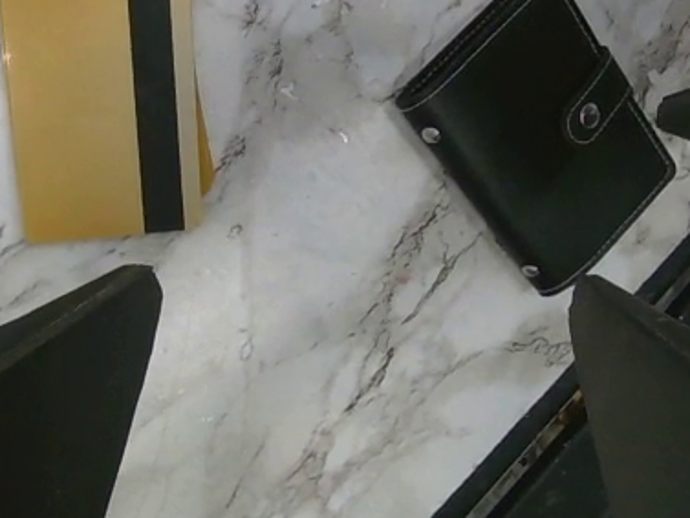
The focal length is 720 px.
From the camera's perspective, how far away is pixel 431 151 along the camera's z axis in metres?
0.261

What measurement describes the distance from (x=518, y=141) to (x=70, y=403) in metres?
0.199

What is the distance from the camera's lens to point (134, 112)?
0.227 m

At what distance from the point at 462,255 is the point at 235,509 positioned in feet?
0.424

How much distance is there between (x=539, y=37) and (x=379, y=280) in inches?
4.32

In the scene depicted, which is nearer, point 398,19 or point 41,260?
point 41,260

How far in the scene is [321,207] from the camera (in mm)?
261

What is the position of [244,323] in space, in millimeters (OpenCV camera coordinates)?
(-36, 22, 261)

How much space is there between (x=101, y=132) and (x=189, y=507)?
0.138 metres

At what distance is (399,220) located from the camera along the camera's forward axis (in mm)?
273

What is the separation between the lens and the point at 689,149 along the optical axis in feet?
1.039

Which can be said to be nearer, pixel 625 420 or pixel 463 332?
pixel 625 420

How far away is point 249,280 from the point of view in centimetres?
25.8

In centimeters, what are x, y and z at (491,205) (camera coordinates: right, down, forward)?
(5.5, -2.0, 26.7)

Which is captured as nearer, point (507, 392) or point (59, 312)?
point (59, 312)

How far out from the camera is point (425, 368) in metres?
0.292

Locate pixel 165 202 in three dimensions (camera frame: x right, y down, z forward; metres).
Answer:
(-0.058, -0.019, 0.236)

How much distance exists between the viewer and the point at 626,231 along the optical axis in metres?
0.314

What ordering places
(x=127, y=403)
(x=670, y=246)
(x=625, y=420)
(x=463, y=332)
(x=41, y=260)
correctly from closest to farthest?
(x=625, y=420)
(x=127, y=403)
(x=41, y=260)
(x=463, y=332)
(x=670, y=246)

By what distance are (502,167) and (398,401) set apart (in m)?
0.102

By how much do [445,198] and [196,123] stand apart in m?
0.100

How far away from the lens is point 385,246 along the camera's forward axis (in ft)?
0.898

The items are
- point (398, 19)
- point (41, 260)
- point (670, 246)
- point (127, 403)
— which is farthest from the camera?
point (670, 246)
